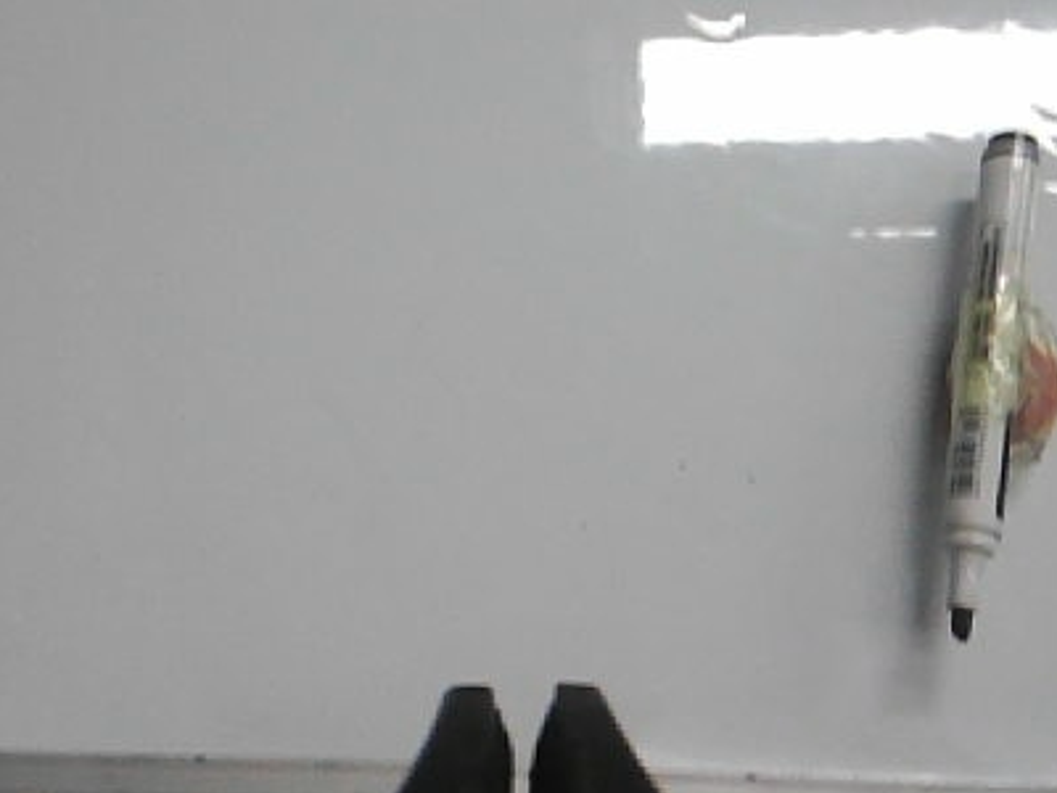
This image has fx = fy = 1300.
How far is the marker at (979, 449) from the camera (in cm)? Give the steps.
True size ≈ 13.7 cm
Opposite edges: (963, 641), (1006, 132)
Size in pixels = √((1006 - 963)² + (641 - 132)²) = 511 px
Depth = focal length × true size / size in pixels = 1300 × 13.7 / 511 = 34.9 cm
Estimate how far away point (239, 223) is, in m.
0.365
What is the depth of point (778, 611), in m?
0.335
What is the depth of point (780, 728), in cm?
32.7
